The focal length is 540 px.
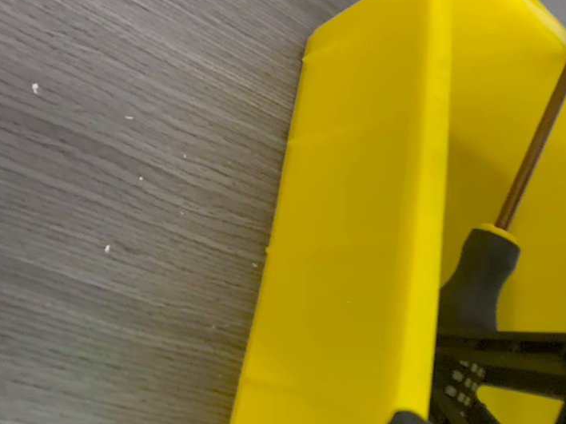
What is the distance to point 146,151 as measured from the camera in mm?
190

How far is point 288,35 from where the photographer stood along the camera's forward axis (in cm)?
25.4

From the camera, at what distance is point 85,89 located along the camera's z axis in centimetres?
17.6

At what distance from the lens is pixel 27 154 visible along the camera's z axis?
158 millimetres

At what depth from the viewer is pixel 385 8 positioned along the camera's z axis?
0.728ft

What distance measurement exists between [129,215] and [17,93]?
0.180 ft

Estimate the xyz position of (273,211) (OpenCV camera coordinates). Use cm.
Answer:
(-0.6, -0.1, 22.9)

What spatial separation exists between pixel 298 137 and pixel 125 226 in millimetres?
88

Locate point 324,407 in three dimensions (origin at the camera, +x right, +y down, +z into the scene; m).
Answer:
(0.010, 0.053, 0.174)

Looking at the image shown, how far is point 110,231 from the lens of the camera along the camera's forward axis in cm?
17.6

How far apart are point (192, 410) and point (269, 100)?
122 millimetres

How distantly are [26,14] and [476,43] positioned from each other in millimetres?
188

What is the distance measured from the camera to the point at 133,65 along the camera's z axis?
192 mm

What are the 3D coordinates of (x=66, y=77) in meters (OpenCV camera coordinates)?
(-0.074, -0.044, 0.172)

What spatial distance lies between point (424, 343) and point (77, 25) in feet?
0.47

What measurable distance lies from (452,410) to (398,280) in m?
0.07

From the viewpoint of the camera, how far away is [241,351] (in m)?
0.21

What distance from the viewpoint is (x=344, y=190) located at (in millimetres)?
204

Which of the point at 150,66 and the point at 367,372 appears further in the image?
the point at 150,66
